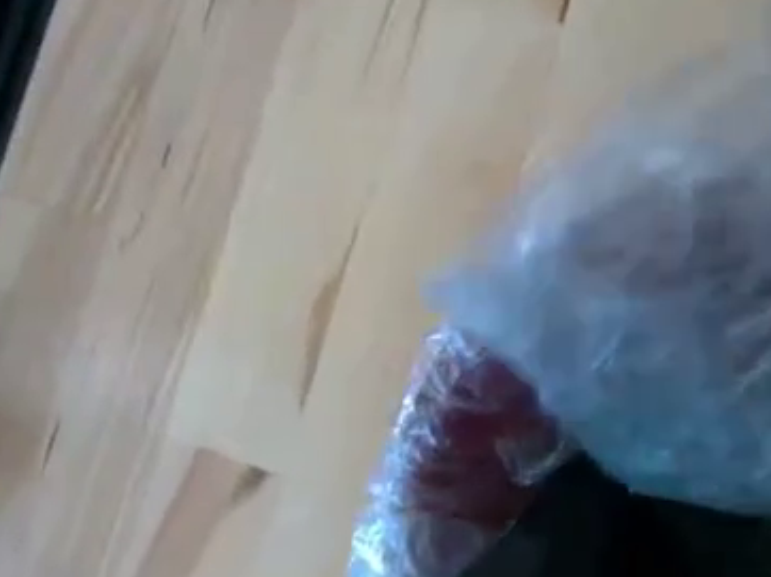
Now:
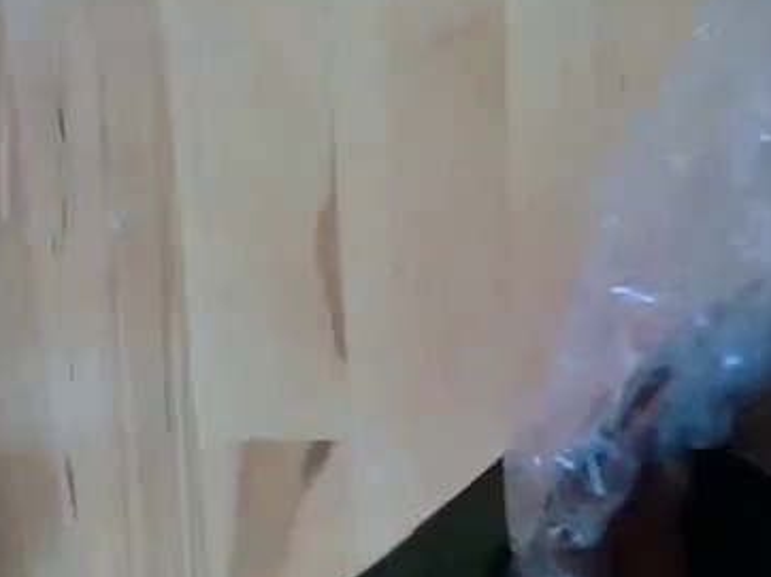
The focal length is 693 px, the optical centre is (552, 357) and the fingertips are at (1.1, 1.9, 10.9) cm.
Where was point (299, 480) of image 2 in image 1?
[228, 499]
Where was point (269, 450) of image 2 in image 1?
[215, 462]
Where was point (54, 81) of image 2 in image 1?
[174, 122]
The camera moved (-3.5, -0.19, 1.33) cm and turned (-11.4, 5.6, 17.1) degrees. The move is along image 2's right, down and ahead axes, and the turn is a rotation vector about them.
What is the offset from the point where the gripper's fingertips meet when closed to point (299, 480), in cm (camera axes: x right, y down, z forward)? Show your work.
In image 1: (228, 499)
Lens distortion: small
Without the rotation = (228, 499) rotated by (11.4, -5.6, -17.1) degrees = (193, 464)
Shift in x = 193 - 299 = -106 px
Pixels from centre = 193 - 552 = -359 px
Depth = (focal length * move right - pixels from centre * move ahead) / shift = (693 * (-3.5) - (-359) * 1.33) / (-106) = (-2425.5 - (-477.47)) / (-106) = -1948.03 / (-106) = 18.4 cm
Right of the camera = (x - centre x) * depth / focal length = (299 - 552) * 18.4 / 693 = -6.7 cm
Down from the camera = (y - centre y) * depth / focal length = (480 - 357) * 18.4 / 693 = 3.3 cm
Offset = (right, down, depth) - fingertips = (-6.7, 3.3, 18.4) - (1.1, 1.9, 10.9) = (-7.8, 1.4, 7.5) cm
If I closed now, would that point be between the fingertips? no
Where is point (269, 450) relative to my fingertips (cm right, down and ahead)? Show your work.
In image 1: (215, 462)
Lens distortion: small
Without the rotation = (215, 462) rotated by (11.4, -5.6, -17.1) degrees = (165, 434)
Shift in x = 165 - 269 = -104 px
Pixels from centre = 165 - 552 = -387 px
Depth = (focal length * move right - pixels from centre * move ahead) / shift = (693 * (-3.5) - (-387) * 1.33) / (-104) = (-2425.5 - (-514.71)) / (-104) = -1910.79 / (-104) = 18.4 cm
Right of the camera = (x - centre x) * depth / focal length = (269 - 552) * 18.4 / 693 = -7.5 cm
Down from the camera = (y - centre y) * depth / focal length = (450 - 357) * 18.4 / 693 = 2.5 cm
Offset = (right, down, depth) - fingertips = (-7.5, 2.5, 18.4) - (1.1, 1.9, 10.9) = (-8.6, 0.6, 7.5) cm
If I closed now, would that point be between the fingertips? no
